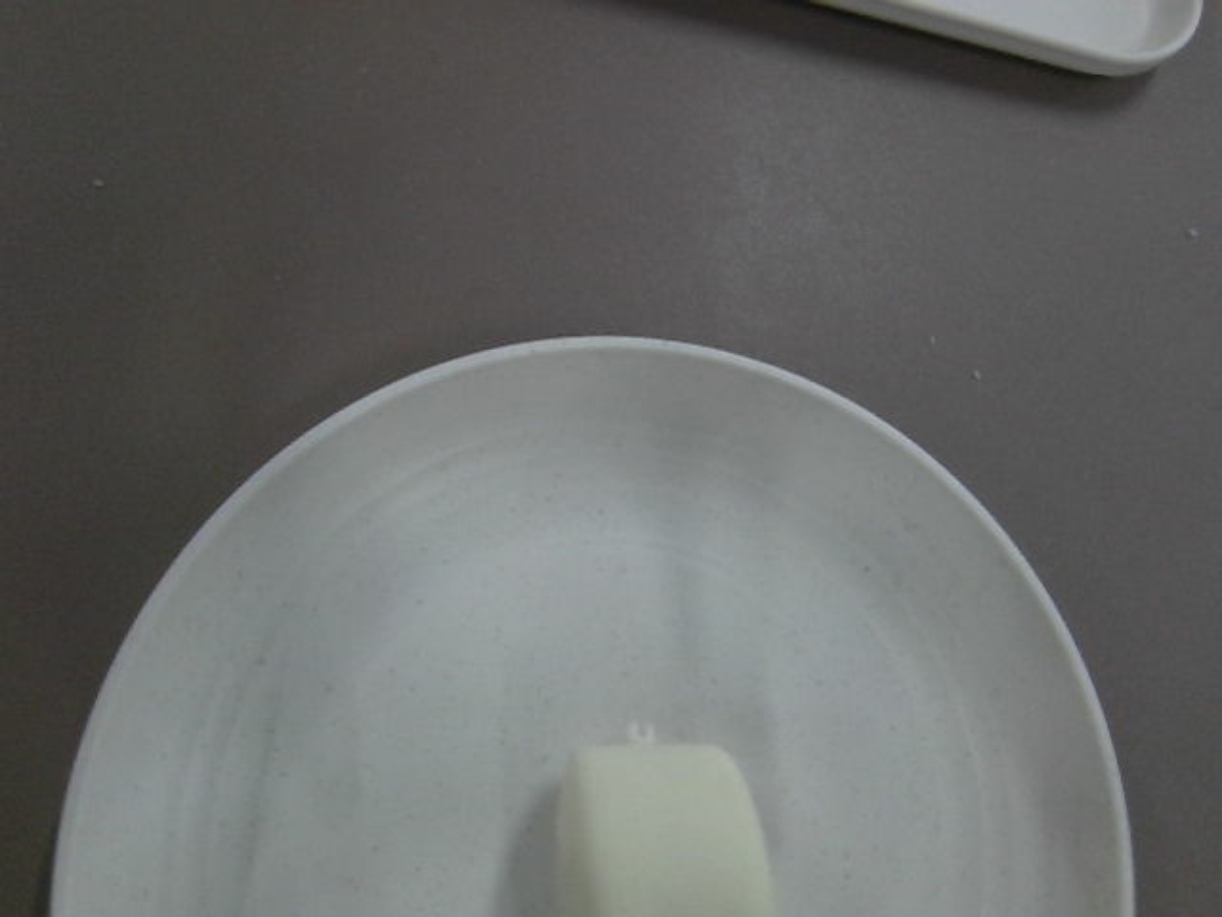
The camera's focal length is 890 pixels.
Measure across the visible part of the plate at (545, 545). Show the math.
Physical span ≈ 18.4 cm
Edge pixels: (134, 627), (1064, 627)
Span in the image = 1064 - 134 = 930 px
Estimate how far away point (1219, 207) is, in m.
0.26
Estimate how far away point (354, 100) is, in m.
0.23
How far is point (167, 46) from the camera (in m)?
0.22
